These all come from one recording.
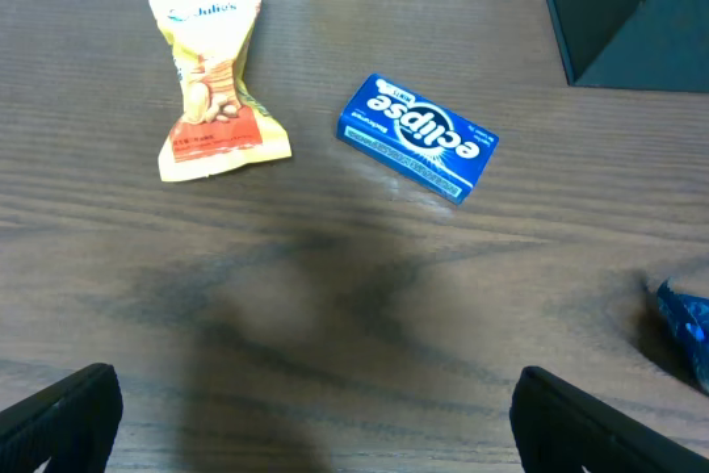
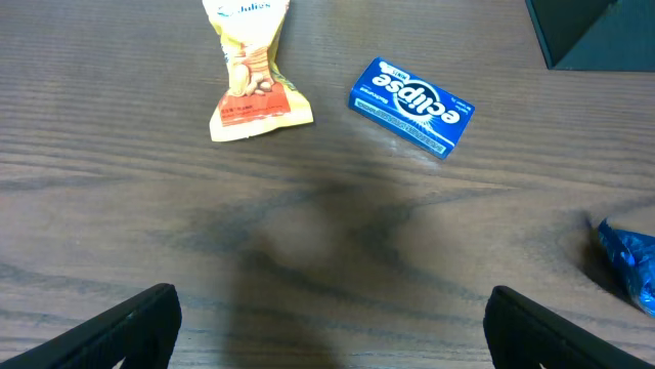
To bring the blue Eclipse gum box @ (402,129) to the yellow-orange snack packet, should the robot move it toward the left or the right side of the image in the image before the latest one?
left
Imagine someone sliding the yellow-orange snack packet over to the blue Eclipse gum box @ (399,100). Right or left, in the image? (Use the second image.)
right
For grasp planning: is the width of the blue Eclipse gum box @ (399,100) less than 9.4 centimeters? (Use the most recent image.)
Yes.
